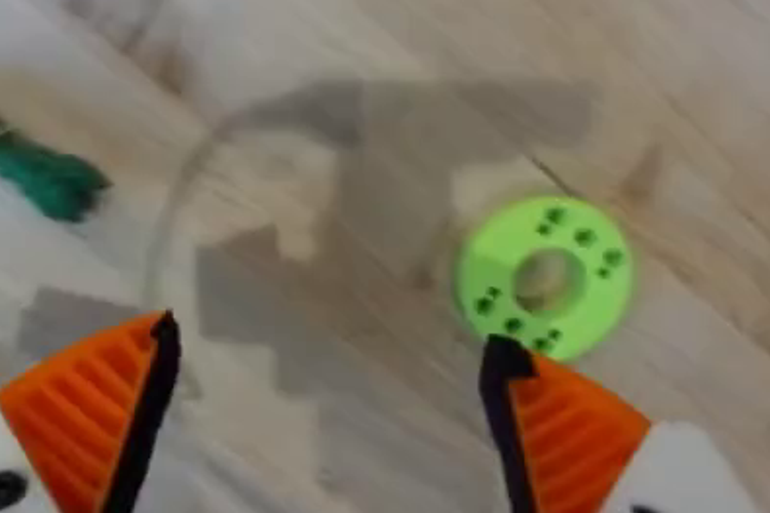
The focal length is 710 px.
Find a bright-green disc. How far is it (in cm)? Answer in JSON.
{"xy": [550, 227], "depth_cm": 35.9}
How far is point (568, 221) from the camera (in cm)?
35.8
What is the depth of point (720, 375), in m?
0.398
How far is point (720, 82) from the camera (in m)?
0.362
